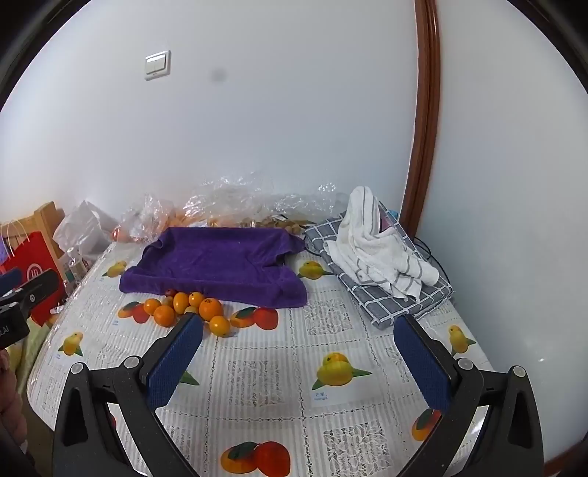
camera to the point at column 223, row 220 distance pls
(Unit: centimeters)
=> ~57.3 centimeters
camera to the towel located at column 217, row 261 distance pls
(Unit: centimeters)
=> ~49.3 centimeters
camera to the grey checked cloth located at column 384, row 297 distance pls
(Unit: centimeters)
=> ~39.2 centimeters
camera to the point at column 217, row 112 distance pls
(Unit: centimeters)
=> ~51.2 centimeters
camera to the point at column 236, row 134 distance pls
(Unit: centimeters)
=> ~55.2 centimeters
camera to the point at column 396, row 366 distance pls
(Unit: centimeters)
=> ~29.1 centimeters
